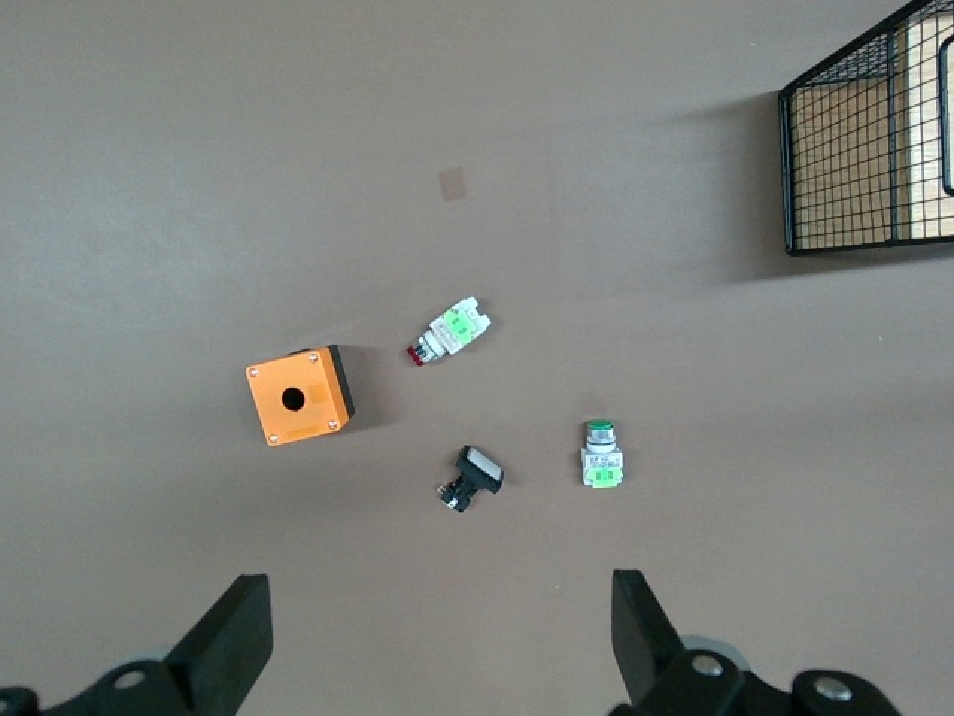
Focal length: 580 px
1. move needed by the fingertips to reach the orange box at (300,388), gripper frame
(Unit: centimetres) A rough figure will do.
Left 16 centimeters; up 1 centimeter; forward 36 centimeters.
